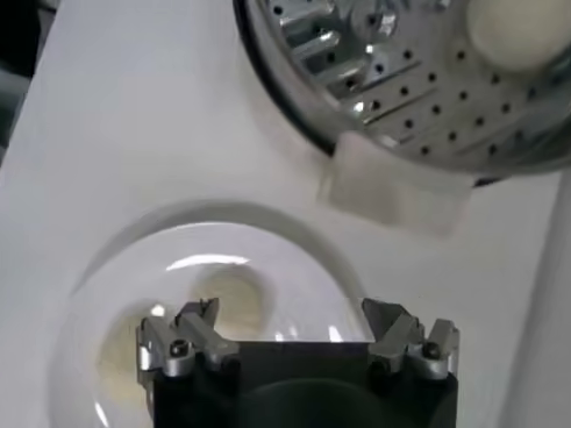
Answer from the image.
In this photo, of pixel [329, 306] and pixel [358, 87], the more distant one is pixel [329, 306].
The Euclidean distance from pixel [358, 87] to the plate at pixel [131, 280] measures 0.276 meters.
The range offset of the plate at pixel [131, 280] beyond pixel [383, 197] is 0.143 meters.
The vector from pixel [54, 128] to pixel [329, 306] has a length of 0.341 meters.
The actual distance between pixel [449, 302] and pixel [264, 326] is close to 0.211 meters.
